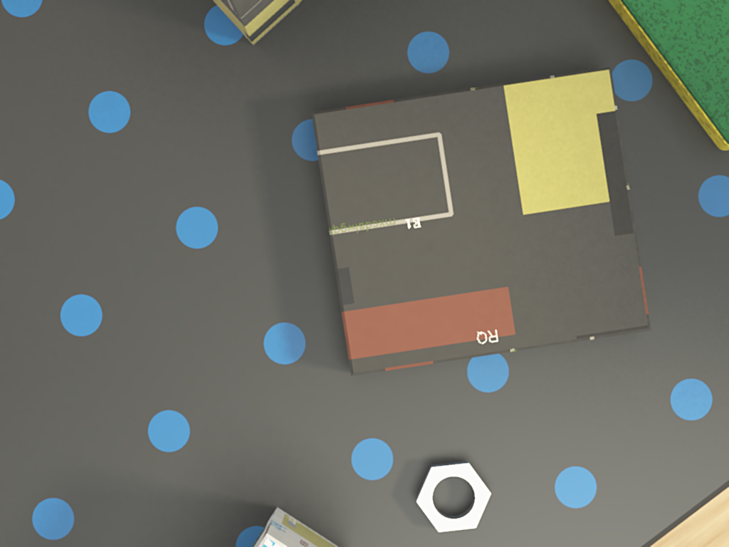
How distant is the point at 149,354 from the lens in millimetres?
762

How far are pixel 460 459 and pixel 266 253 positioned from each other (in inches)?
3.36

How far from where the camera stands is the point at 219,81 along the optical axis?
76.2 centimetres

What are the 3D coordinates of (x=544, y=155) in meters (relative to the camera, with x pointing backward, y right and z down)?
(-0.735, 0.052, -0.034)

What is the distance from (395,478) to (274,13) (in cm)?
14.5

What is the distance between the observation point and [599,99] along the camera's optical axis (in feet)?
2.41

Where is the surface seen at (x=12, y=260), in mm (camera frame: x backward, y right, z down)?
(-762, -106, -4)

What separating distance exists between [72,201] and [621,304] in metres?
0.17

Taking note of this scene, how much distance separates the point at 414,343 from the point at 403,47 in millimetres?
93

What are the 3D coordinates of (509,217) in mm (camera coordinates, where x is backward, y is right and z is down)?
(-735, 42, -16)

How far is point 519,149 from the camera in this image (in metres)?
0.73

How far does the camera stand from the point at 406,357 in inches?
28.95

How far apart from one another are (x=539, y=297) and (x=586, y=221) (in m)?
0.03

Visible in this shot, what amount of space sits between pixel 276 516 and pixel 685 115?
17.2cm

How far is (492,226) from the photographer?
2.413ft

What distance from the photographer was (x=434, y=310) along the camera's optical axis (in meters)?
0.73

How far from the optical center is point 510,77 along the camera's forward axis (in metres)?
0.76

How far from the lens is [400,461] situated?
0.76m
